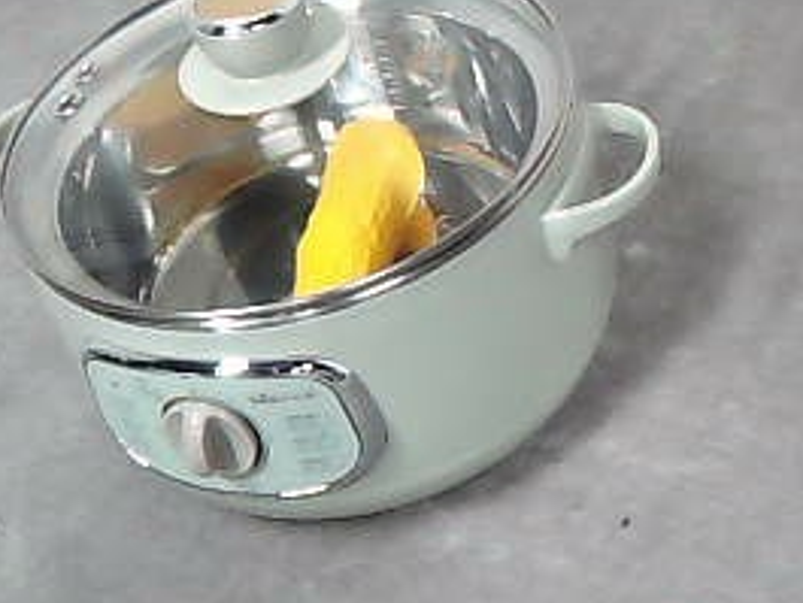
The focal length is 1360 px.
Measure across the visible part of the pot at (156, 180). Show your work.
Actual size ≈ 21.7 cm
Opposite edges: (80, 360), (576, 99)
Size in pixels = √((576 − 80)² + (360 − 99)²) = 560 px
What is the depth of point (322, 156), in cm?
64.1
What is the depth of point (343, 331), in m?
0.49
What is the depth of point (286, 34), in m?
0.52
